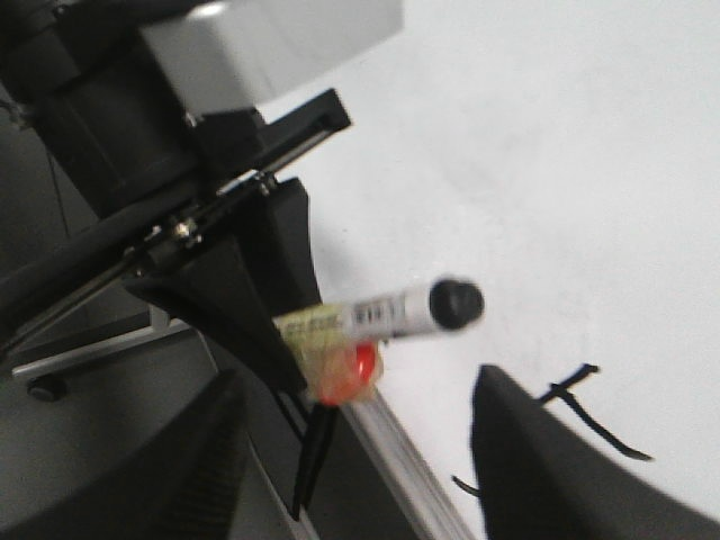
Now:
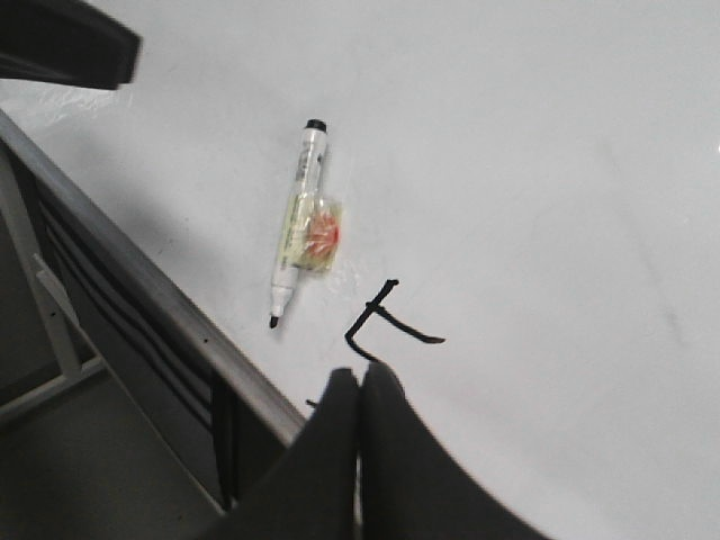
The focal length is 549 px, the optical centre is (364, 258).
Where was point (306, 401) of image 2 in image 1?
[452, 476]
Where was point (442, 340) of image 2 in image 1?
[648, 458]
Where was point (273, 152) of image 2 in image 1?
[460, 178]
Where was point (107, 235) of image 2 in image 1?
hidden
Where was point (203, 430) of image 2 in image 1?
[292, 437]
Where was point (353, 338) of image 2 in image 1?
hidden
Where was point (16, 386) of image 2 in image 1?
[108, 328]
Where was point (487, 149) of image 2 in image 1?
out of view
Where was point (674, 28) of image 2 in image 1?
out of view
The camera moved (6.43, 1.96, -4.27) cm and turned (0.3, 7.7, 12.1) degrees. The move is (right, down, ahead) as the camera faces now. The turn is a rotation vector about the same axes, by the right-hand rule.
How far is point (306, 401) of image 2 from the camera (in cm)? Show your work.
In image 1: (452, 476)
Lens distortion: small
Without the rotation = (452, 476) rotated by (-0.3, -7.7, -12.1) degrees = (421, 460)
Parallax in x = 421 − 306 = 115 px
Pixels from centre = 421 − 364 = 57 px
Depth = (focal length × move right − pixels from centre × move ahead) / parallax = (549 × 6.43 − 57 × (-4.27)) / 115 = (3530.07 − (-243.39)) / 115 = 3773.46 / 115 = 32.8 cm
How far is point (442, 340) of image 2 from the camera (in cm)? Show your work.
In image 1: (648, 458)
Lens distortion: small
Without the rotation = (648, 458) rotated by (-0.3, -7.7, -12.1) degrees = (594, 396)
Parallax in x = 594 − 442 = 152 px
Pixels from centre = 594 − 364 = 230 px
Depth = (focal length × move right − pixels from centre × move ahead) / parallax = (549 × 6.43 − 230 × (-4.27)) / 152 = (3530.07 − (-982.1)) / 152 = 4512.17 / 152 = 29.7 cm
